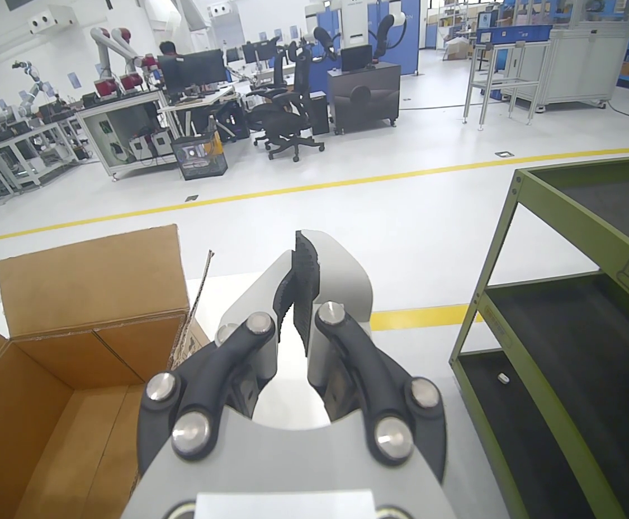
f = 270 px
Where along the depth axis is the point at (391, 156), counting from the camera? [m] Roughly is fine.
around 2.54 m
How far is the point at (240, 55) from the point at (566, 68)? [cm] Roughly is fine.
around 438 cm
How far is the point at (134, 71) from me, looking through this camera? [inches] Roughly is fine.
around 121 in
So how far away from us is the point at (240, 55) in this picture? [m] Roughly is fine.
around 4.11 m
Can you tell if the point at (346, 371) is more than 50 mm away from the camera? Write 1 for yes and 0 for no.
1
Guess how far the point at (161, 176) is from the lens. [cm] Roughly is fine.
around 308 cm
